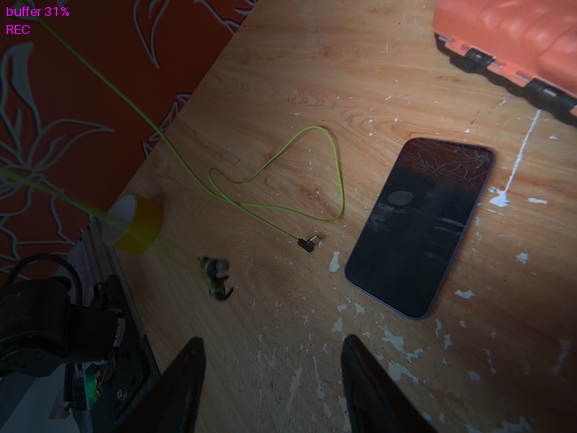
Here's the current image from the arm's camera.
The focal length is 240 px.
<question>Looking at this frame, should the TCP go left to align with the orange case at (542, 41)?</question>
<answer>No</answer>
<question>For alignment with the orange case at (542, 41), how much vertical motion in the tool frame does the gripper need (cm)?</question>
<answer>Up by 11.1 cm</answer>
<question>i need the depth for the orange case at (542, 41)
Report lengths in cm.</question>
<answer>16.8 cm</answer>
